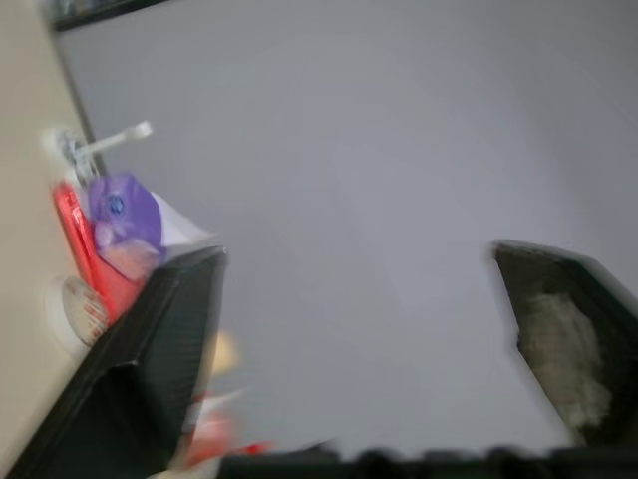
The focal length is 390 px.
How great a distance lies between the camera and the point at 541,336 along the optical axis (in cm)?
7.8

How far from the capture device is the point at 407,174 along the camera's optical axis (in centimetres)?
83.9

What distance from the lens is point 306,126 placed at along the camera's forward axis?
2.751ft

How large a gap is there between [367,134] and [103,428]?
0.841 metres

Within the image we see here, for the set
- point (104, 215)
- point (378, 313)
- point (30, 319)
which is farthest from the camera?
point (378, 313)

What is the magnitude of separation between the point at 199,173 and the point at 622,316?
0.813 m

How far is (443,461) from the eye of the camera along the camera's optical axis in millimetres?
53

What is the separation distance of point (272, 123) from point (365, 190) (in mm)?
246

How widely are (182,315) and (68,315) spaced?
392 millimetres

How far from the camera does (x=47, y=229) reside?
41.0 cm

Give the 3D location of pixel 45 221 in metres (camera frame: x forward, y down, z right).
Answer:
(0.412, -0.020, -0.295)

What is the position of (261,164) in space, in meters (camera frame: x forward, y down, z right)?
(0.818, -0.160, -0.123)

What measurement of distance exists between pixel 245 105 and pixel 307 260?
1.184 ft

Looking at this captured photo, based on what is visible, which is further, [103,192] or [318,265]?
[318,265]

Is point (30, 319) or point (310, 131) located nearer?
point (30, 319)

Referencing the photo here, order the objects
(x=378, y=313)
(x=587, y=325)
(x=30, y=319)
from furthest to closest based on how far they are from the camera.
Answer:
1. (x=378, y=313)
2. (x=30, y=319)
3. (x=587, y=325)

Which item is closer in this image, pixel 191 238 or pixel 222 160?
pixel 191 238

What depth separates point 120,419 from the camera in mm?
61

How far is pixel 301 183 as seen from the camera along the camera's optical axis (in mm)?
820

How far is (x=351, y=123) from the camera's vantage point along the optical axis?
2.780ft

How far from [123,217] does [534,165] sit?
2.751 feet

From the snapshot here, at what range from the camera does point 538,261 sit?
0.082 m

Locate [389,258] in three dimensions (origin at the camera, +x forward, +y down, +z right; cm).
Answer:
(81.3, 4.0, 14.5)
